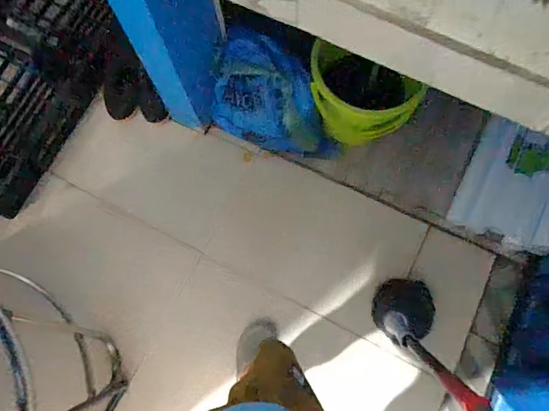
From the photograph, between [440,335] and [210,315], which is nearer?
[440,335]

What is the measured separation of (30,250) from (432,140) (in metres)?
1.33

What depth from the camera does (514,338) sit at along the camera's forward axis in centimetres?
114.2

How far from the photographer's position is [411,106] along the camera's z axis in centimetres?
123.8

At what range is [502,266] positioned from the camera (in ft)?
4.11

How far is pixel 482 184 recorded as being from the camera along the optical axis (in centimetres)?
126.4

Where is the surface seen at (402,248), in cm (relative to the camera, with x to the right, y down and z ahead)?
(40.8, 13.7, 134.4)

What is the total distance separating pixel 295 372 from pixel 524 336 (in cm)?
78.6

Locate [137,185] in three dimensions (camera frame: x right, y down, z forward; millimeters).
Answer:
(-473, -68, 1452)

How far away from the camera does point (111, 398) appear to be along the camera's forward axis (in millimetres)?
1146

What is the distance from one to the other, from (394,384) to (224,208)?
77.9 cm

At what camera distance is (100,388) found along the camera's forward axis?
1107 mm

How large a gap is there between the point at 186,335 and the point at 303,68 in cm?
99.6

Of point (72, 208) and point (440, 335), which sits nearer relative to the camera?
point (440, 335)

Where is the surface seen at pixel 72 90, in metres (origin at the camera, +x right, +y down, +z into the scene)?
(-0.650, -0.371, 1.350)

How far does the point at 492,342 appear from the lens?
3.988 ft

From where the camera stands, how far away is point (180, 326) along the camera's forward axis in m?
1.50

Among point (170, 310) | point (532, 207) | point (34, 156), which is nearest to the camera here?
point (532, 207)

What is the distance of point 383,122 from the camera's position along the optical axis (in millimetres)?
1269

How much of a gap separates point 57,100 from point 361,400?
131.9 centimetres

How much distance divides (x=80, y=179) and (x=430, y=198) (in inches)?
45.30

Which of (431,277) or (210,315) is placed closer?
(431,277)

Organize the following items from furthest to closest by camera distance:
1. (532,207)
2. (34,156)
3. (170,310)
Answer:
(170,310) → (34,156) → (532,207)
